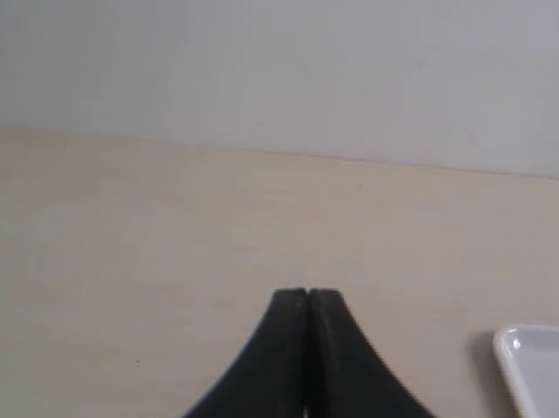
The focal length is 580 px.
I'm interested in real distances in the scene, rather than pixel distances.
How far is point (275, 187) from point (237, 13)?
0.194 metres

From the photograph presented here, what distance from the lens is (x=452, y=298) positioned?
48.2 centimetres

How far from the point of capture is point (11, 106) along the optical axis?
69.9 centimetres

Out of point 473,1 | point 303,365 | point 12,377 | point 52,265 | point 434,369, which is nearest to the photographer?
point 303,365

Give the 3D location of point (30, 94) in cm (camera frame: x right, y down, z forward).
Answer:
(-28.9, -13.4, 68.9)

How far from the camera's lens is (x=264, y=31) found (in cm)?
63.2

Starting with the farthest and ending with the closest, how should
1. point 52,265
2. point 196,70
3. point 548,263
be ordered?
point 196,70 → point 548,263 → point 52,265

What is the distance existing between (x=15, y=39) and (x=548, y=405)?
62.8 cm

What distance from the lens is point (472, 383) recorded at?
0.402m

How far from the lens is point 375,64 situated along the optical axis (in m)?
0.645

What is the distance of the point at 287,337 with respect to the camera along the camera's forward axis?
0.095m

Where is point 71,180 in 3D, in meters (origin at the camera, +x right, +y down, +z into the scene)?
(-0.213, -0.030, 0.610)

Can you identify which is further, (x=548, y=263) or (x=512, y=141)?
(x=512, y=141)

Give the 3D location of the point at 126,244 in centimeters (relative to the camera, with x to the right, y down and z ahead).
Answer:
(-13.3, 3.0, 51.7)

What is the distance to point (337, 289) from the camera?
18.96 inches

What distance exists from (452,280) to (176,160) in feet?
1.110

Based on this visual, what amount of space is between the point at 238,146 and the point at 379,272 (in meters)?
0.278

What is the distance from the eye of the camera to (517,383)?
15.38 inches

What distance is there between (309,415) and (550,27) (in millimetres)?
628

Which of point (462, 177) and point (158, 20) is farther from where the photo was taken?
point (462, 177)

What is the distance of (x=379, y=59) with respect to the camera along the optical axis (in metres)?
0.642

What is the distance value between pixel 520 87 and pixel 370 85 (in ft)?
0.562

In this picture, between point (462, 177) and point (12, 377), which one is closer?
point (12, 377)
